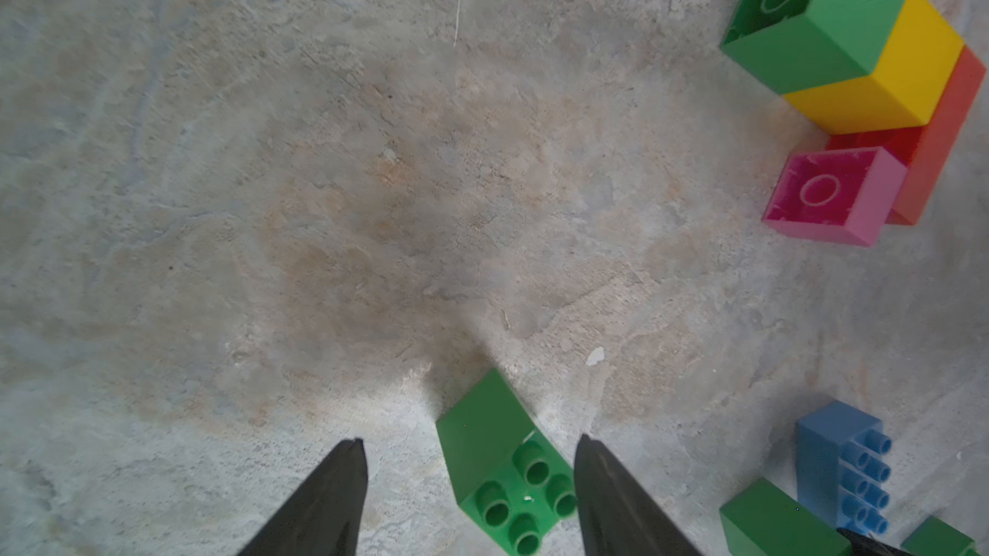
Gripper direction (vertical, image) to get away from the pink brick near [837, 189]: down.
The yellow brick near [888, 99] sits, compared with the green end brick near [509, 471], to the right in the photo.
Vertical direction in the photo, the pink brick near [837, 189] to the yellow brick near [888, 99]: up.
